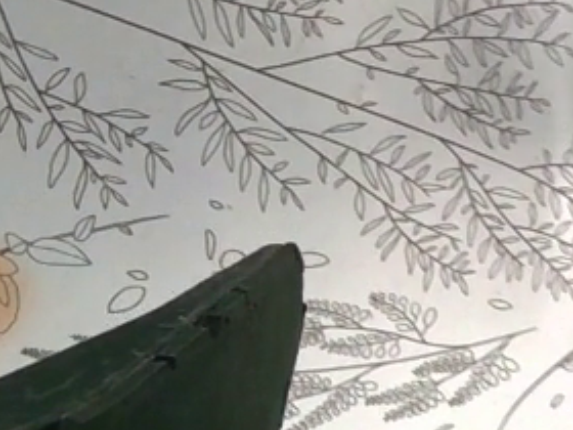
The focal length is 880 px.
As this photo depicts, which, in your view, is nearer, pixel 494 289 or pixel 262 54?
pixel 262 54

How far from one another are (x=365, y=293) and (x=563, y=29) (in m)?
0.076

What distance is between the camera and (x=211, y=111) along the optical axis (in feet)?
0.627

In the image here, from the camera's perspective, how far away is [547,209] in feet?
0.661

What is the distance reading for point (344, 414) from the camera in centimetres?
21.9

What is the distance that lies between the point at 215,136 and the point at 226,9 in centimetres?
2.7

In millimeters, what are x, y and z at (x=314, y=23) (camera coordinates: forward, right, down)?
(184, 6, -40)

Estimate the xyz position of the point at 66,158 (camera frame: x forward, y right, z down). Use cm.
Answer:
(19.4, -4.2, -1.2)

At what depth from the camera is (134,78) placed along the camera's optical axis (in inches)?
7.41

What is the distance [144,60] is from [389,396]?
97 mm

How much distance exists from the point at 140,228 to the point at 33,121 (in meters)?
0.030

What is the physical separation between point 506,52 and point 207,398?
0.360 feet

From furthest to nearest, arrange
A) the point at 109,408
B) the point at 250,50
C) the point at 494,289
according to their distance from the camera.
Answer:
the point at 494,289
the point at 250,50
the point at 109,408

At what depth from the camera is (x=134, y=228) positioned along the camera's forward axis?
7.88 inches

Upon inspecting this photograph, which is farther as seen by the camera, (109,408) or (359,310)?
(359,310)

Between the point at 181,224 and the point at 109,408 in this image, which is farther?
the point at 181,224

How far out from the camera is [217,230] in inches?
7.91

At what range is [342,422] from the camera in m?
0.220

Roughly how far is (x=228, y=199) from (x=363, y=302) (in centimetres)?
3.9

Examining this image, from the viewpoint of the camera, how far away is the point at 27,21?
0.603ft

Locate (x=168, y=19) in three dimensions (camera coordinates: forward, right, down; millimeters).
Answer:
(184, -22, -39)

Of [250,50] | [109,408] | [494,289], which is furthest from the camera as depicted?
[494,289]

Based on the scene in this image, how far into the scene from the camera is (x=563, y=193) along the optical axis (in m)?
0.200
